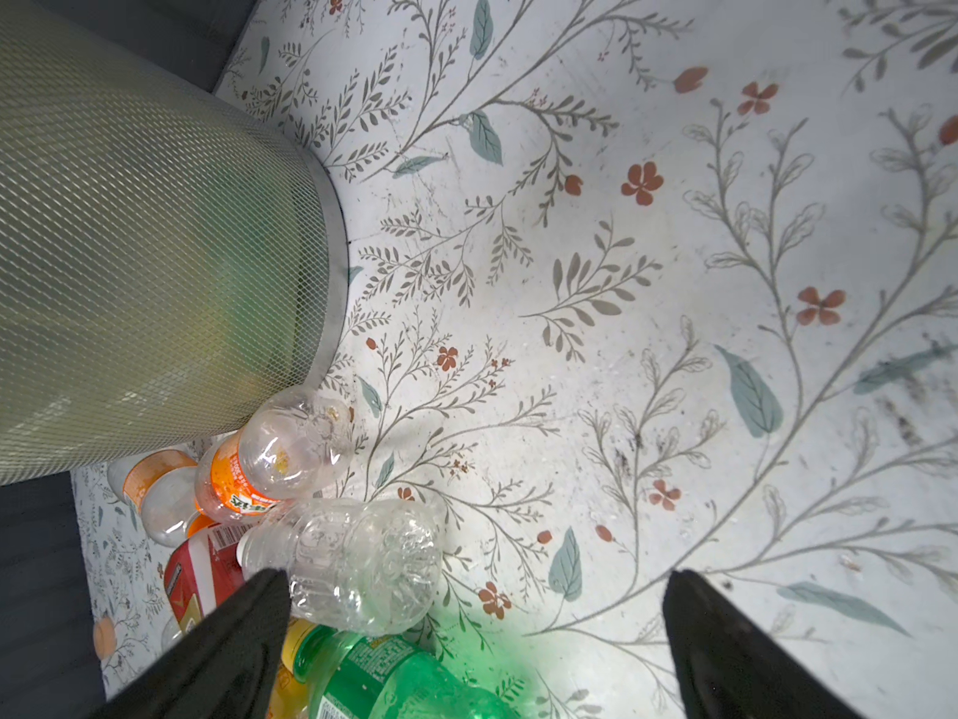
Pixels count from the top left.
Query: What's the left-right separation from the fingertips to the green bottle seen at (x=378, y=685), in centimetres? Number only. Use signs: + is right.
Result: -4.9
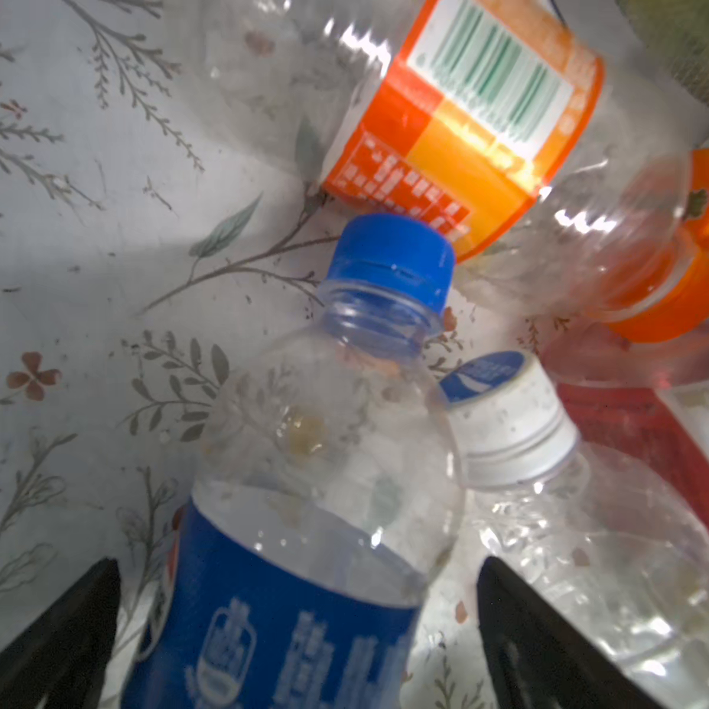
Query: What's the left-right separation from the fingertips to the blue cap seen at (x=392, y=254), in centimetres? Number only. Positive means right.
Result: 2.4
